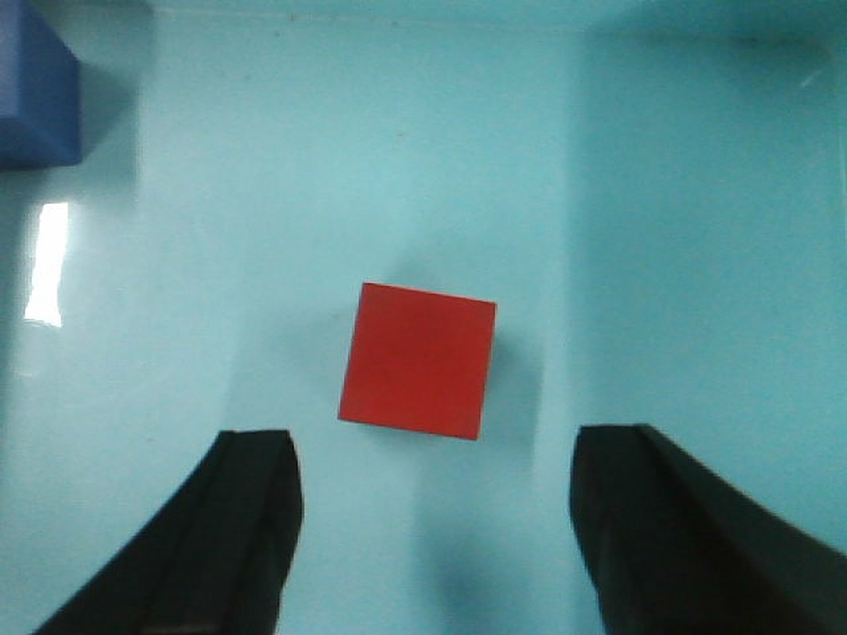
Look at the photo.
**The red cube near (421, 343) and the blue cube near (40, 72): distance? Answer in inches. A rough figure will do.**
Somewhere around 5 inches.

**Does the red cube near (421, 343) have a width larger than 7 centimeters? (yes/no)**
No

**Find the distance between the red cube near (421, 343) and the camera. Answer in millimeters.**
173 millimeters from the camera.

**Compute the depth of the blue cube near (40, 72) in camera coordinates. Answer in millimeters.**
184 millimeters or so.

